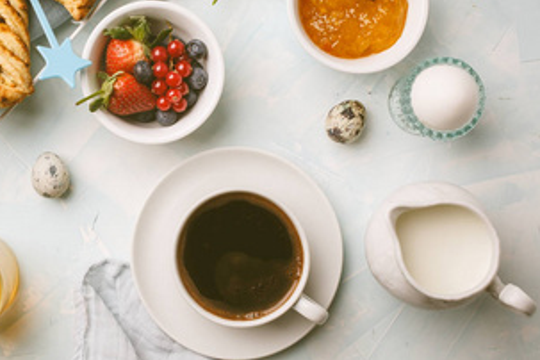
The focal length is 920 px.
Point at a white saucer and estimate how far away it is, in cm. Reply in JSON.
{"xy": [214, 182], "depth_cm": 65.4}
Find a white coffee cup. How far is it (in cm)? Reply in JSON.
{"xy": [243, 261], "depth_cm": 63.9}
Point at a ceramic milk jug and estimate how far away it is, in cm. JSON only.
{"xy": [437, 248], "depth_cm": 60.7}
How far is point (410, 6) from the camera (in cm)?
62.7
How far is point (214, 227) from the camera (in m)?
0.637
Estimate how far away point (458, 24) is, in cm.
67.4
